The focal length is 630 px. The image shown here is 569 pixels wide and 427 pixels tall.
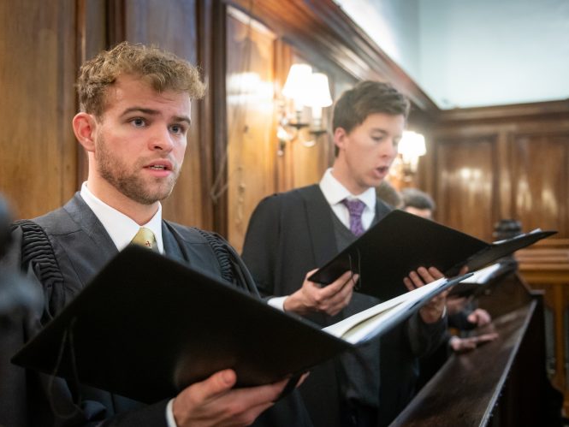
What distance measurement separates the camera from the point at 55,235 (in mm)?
1347

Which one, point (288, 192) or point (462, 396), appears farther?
point (288, 192)

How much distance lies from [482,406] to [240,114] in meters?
2.21

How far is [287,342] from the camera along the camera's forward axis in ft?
3.14

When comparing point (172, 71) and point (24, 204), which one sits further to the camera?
point (24, 204)

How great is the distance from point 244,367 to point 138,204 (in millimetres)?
594

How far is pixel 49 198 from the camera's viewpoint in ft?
7.40

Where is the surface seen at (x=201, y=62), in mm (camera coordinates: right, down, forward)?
(-422, -770, 3223)

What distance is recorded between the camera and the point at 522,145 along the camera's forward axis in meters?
7.85

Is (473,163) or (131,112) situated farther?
(473,163)

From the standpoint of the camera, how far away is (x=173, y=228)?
1625 mm

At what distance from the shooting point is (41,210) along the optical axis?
222 cm

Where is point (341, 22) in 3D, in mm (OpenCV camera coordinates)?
(399, -1329, 4422)

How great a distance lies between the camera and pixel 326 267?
1737 mm

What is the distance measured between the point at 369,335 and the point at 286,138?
3.14 m

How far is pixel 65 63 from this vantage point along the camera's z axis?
7.69 feet

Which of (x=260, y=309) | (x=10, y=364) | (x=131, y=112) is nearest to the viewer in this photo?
(x=260, y=309)

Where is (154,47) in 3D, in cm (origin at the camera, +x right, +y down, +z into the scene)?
(-34, -43, 165)

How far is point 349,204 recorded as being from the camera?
246 cm

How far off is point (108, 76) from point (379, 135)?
1.28m

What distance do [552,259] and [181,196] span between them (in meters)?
4.45

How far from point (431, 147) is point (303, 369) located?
755cm

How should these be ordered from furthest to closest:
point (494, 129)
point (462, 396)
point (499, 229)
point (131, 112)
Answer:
point (494, 129), point (499, 229), point (462, 396), point (131, 112)
